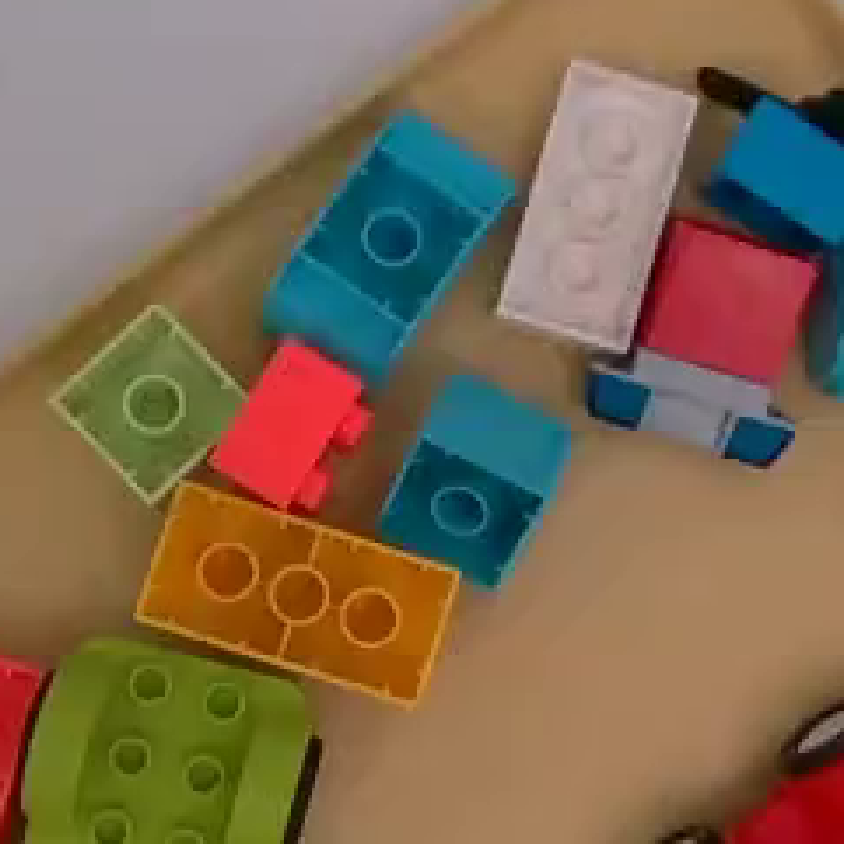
[request] What width must the gripper clear to close on one of the crowded blocks?
(1) 2 centimeters
(2) 3 centimeters
[reply] 2
[request] What's the z-distance of the crowded blocks from the camera?
(1) 9 centimeters
(2) 53 centimeters
(3) 30 centimeters
(4) 17 centimeters
[reply] 3
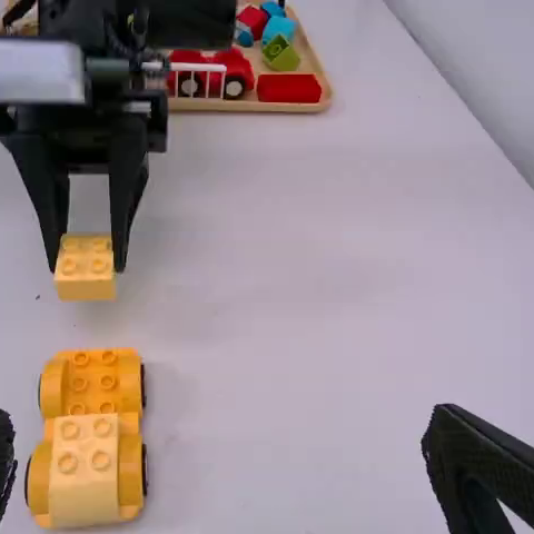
[request] What's the z-distance of the green block seen at (x=282, y=53) from the camera?
(1) 51 centimeters
(2) 32 centimeters
[reply] 1
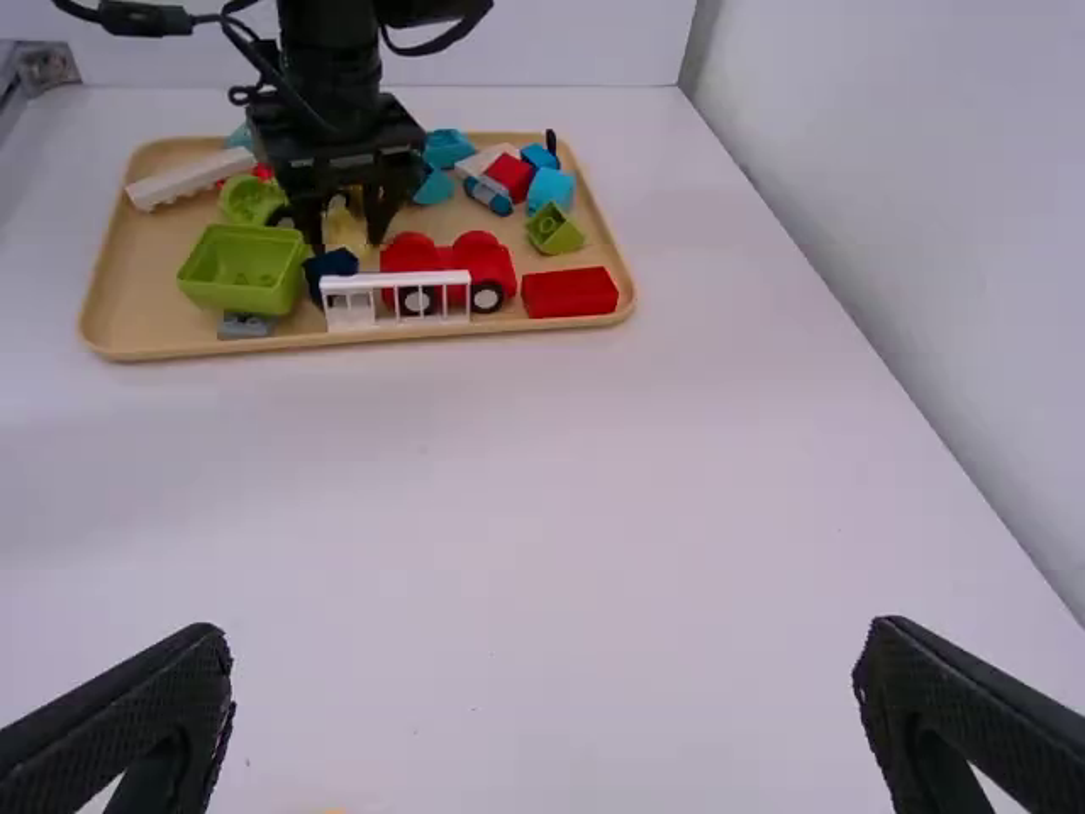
[request] What's the z-distance of the wooden tray from the camera?
(1) 91 centimeters
(2) 43 centimeters
[reply] 2
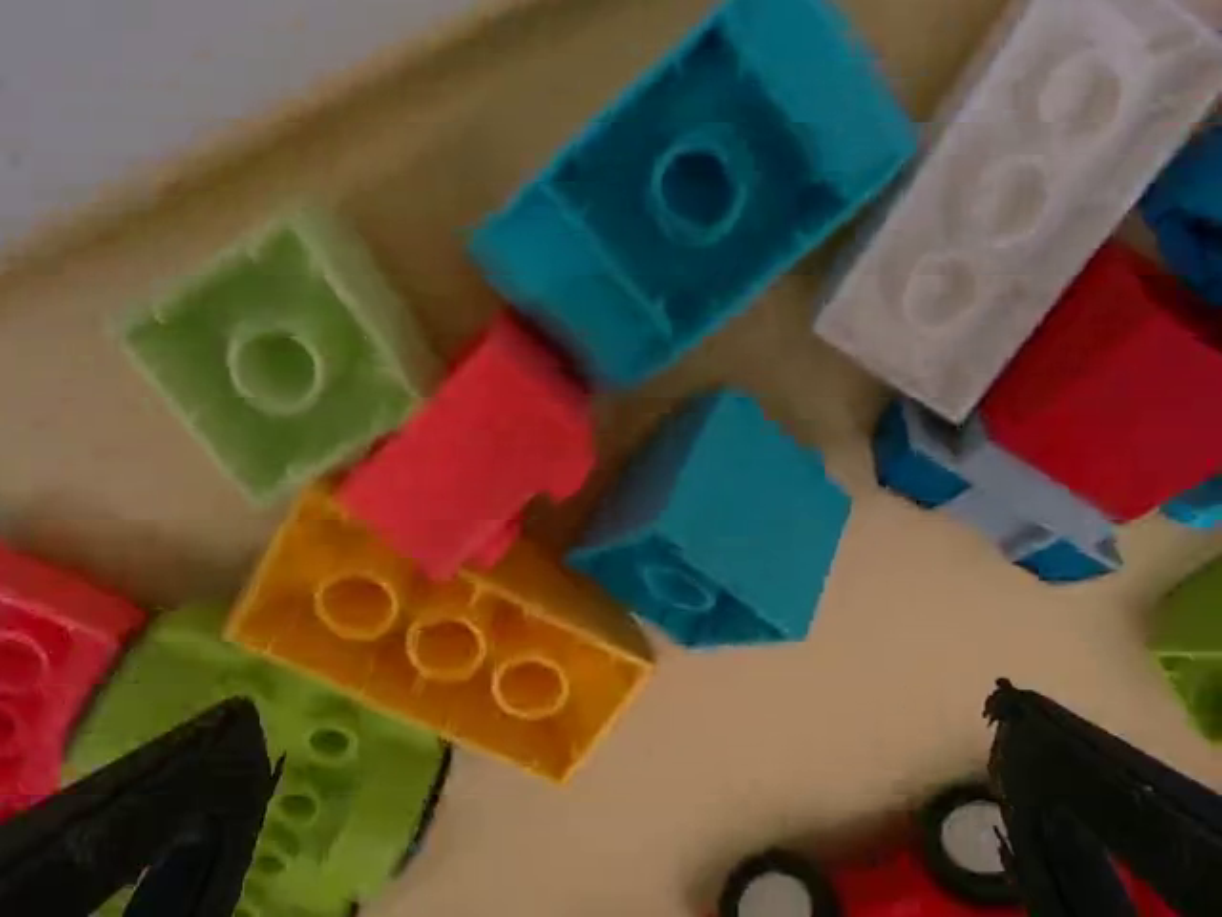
[request] What's the z-distance of the larger teal brick seen at (x=694, y=186) from the camera?
(1) 43 centimeters
(2) 10 centimeters
(3) 5 centimeters
(4) 21 centimeters
[reply] 2
